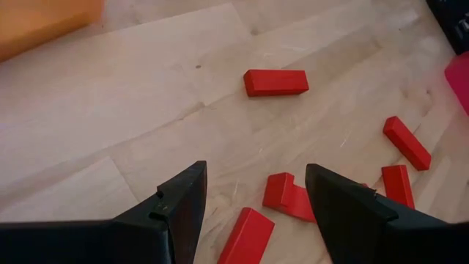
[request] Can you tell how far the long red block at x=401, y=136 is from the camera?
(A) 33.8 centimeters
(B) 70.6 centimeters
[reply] (A)
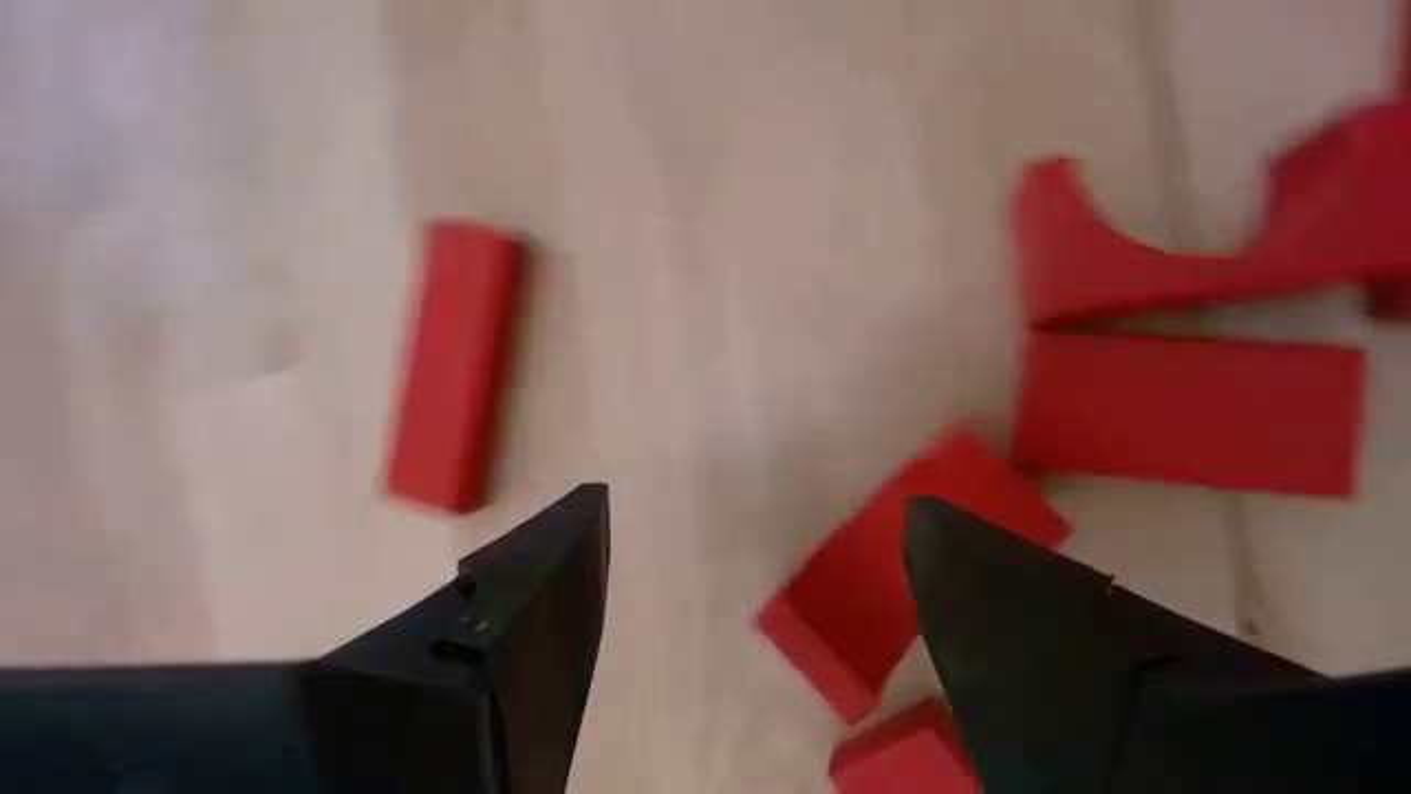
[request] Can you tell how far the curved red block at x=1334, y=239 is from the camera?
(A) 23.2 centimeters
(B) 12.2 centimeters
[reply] (B)
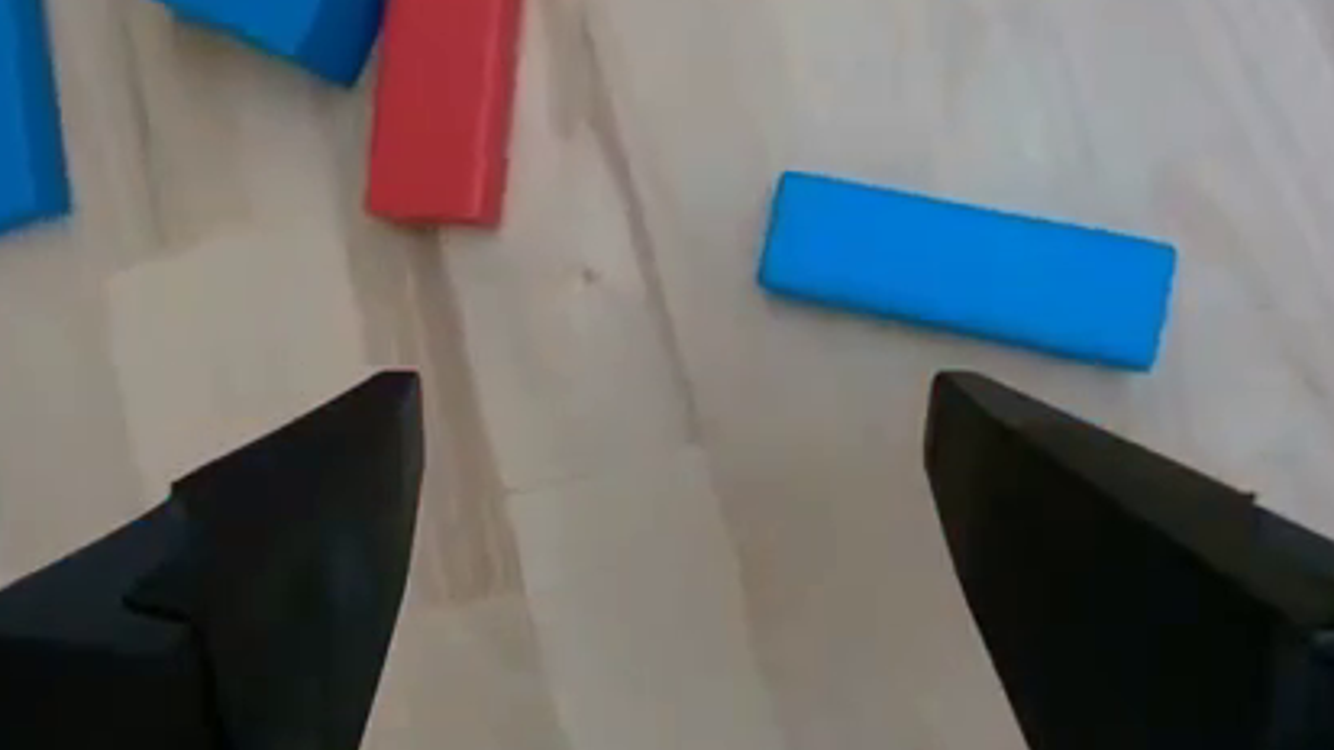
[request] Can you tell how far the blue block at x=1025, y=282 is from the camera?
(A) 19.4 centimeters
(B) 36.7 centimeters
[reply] (A)
